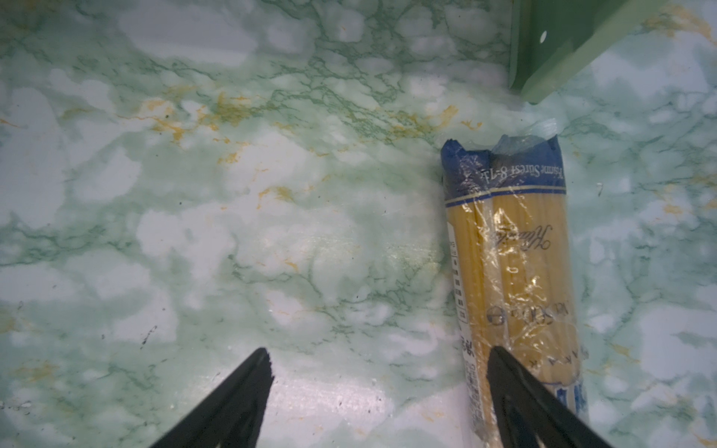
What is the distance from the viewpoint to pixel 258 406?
8.4 centimetres

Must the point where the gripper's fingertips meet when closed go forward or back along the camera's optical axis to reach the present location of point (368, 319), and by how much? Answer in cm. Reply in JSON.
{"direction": "forward", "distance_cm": 5.9}

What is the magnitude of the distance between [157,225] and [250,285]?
0.216 feet

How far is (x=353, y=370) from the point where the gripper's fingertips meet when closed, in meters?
0.069

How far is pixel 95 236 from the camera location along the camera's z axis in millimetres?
149

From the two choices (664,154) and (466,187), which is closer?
(466,187)

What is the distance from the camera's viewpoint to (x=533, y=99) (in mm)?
151

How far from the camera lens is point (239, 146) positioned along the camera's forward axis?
0.156 meters

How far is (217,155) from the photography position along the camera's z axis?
0.155 meters

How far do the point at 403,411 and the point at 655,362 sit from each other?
0.166 metres

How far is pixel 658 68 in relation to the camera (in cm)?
17.4

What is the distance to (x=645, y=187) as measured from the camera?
0.552ft

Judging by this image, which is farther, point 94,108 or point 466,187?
point 94,108

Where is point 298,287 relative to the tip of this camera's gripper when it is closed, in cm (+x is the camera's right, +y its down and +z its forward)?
(-4.7, -1.0, 5.9)

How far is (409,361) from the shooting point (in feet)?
0.503

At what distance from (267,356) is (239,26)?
0.184 metres

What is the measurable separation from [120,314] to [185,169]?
8.8cm

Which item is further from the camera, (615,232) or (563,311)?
(615,232)

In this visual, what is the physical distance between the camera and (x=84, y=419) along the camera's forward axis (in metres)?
0.143

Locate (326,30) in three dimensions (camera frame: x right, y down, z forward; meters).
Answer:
(-0.033, -0.115, 0.164)

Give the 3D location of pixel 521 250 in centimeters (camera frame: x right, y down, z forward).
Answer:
(7.2, 1.6, 12.6)

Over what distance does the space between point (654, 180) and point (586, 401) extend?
14.3 centimetres

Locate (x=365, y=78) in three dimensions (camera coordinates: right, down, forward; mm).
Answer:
(-8, -85, 163)

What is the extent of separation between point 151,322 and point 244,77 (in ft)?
0.494

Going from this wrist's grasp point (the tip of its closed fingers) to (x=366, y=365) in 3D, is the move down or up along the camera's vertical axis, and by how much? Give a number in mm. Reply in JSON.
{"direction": "down", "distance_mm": 34}
